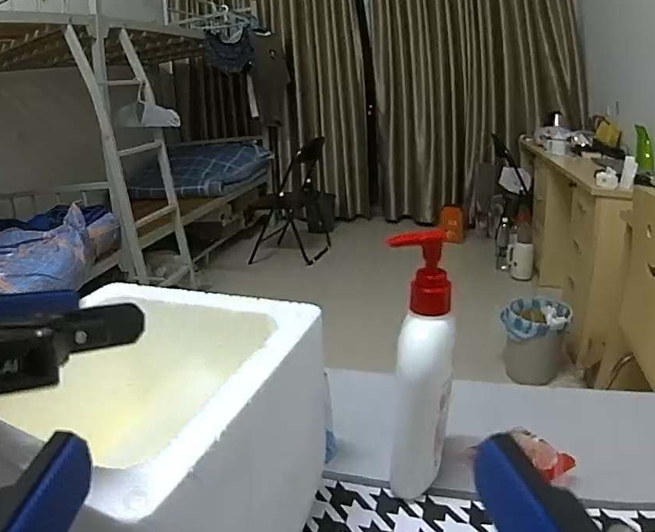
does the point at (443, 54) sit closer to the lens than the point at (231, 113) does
Yes.

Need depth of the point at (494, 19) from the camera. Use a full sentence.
The depth of the point at (494, 19) is 312 centimetres.

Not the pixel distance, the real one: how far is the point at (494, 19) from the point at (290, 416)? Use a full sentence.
The real-world distance between the point at (494, 19) and the point at (290, 416) is approximately 370 centimetres.

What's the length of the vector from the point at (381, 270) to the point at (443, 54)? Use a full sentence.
As the crow flies, the point at (381, 270) to the point at (443, 54) is 177 centimetres.

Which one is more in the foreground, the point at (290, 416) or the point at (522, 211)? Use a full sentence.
Looking at the point at (290, 416) and the point at (522, 211), the camera sits closer to the point at (290, 416).

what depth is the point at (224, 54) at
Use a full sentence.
The camera sees the point at (224, 54) at a depth of 270 centimetres.

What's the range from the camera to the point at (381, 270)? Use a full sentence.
Along the camera's viewing axis, the point at (381, 270) is 284 centimetres out.

